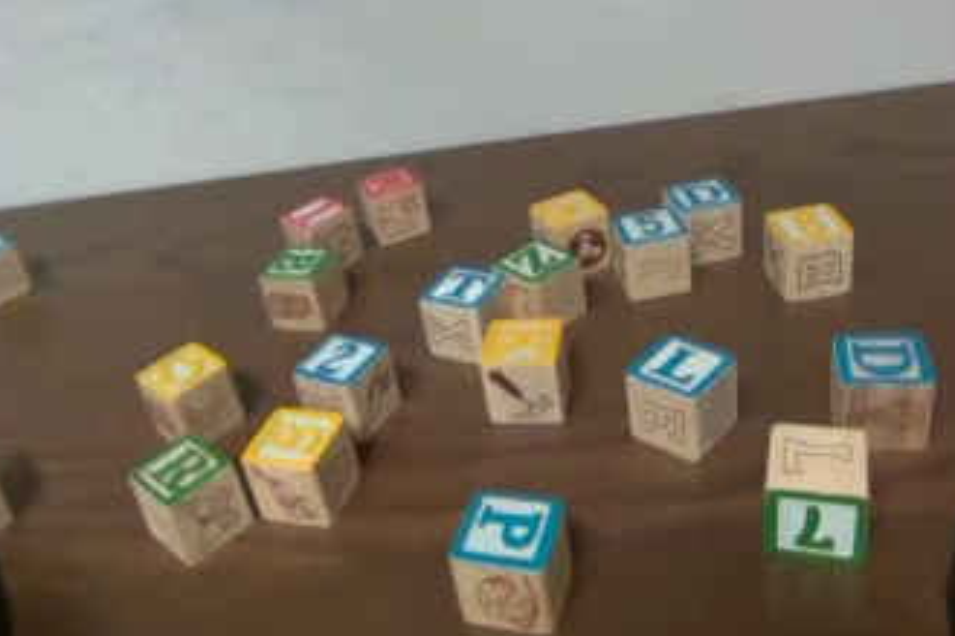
A grasp on the yellow-topped cube at 523,352 requires a jaw opening of about 0.032 meters.
Relative to the camera, the green-faced cube at 187,486 sits at a depth of 0.329 meters.
Relative to the camera, the yellow-topped cube at 523,352 sits at a depth of 0.365 meters.
